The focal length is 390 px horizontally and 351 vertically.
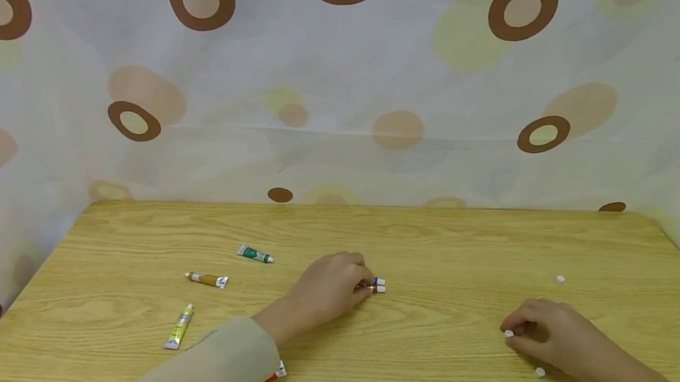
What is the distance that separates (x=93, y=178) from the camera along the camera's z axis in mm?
640

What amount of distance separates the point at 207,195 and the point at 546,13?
581mm

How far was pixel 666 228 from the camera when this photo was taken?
0.628 m

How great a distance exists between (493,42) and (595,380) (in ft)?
1.375

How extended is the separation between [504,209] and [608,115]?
228 millimetres

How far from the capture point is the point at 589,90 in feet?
1.643

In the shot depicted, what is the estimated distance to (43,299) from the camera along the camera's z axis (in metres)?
0.544

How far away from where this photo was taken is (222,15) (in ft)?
1.406

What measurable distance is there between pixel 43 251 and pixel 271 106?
44.0 centimetres

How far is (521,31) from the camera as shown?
0.439 metres

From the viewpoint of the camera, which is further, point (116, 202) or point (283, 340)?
point (116, 202)

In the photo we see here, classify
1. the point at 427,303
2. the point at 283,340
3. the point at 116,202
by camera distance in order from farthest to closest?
1. the point at 116,202
2. the point at 427,303
3. the point at 283,340

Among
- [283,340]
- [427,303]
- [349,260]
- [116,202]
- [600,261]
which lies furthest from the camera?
[116,202]

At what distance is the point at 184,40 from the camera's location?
1.479ft

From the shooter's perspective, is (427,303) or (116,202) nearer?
(427,303)

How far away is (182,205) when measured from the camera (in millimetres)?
689

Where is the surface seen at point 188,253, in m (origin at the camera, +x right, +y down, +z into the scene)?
(-0.234, 0.107, 0.601)

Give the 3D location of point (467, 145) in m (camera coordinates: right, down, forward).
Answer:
(0.190, -0.075, 0.572)

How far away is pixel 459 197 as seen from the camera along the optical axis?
2.183 feet

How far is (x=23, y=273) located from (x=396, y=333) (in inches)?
21.44

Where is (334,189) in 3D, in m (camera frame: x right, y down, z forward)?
(-0.009, -0.003, 0.666)

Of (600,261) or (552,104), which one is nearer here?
(552,104)

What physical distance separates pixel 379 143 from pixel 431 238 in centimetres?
19.8
